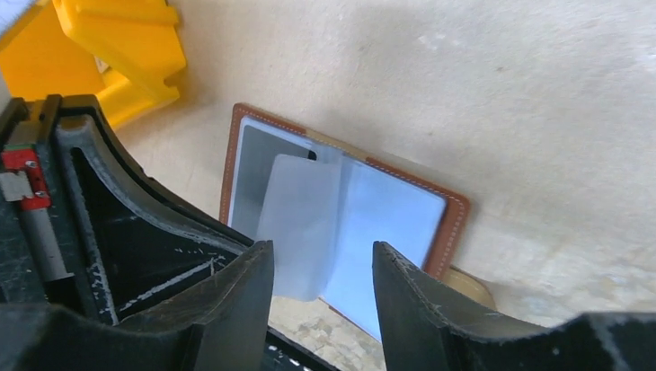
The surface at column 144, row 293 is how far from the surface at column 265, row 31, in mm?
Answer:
157 mm.
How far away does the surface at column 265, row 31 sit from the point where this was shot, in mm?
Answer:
230 mm.
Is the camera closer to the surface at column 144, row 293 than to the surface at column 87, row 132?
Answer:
No.
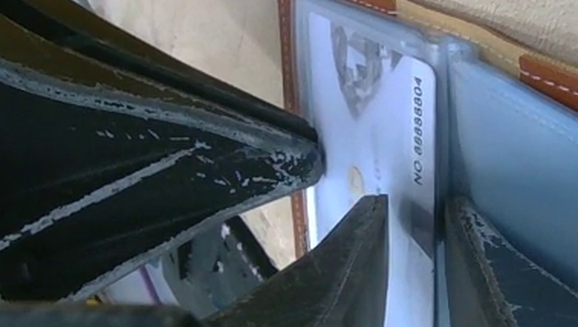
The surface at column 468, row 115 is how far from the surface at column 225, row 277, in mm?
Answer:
234 mm.
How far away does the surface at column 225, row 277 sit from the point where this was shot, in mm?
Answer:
340 mm.
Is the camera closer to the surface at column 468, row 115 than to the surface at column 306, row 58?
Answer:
Yes.
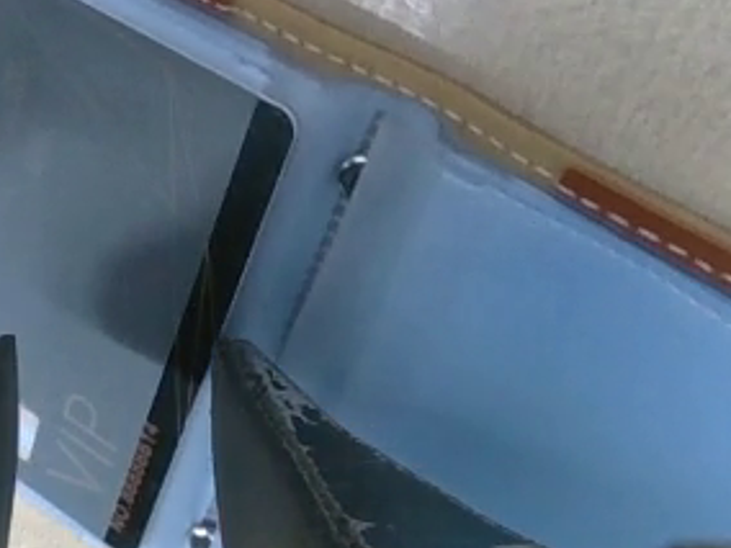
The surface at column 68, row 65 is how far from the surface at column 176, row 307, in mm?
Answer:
36 mm.
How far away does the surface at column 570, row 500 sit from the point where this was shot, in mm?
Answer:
140 mm.
